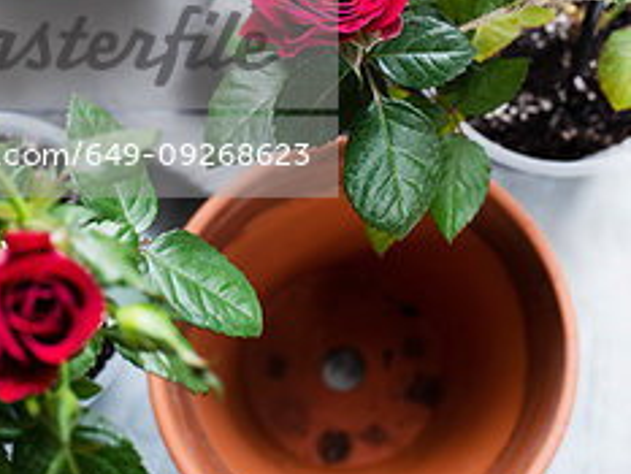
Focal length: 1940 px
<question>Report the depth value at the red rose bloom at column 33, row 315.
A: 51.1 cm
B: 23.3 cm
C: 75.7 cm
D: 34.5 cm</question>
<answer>A: 51.1 cm</answer>
